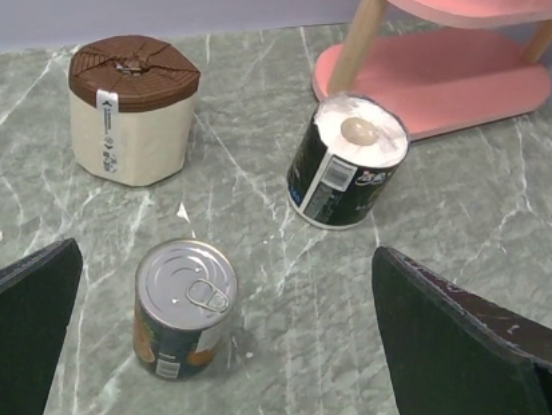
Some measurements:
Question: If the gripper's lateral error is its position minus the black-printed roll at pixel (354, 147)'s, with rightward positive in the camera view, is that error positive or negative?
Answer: Negative.

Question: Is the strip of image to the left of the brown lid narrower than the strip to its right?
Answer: Yes.

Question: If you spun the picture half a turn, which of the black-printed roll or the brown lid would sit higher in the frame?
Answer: The black-printed roll.

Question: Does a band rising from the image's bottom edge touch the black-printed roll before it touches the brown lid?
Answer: Yes.

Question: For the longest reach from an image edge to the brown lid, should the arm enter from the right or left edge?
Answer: Right.

